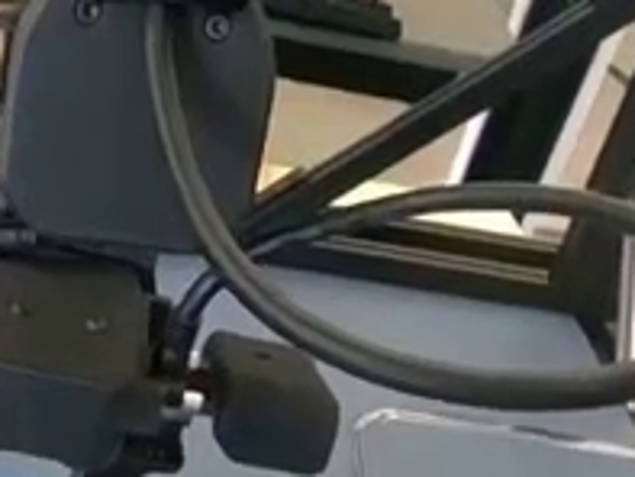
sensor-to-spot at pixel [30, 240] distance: 255 millimeters.
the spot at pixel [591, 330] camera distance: 737 millimeters.
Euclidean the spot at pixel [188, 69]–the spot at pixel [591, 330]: 555 millimeters.
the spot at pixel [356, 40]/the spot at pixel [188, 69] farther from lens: The spot at pixel [356, 40].
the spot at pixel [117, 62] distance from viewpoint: 224 millimeters.
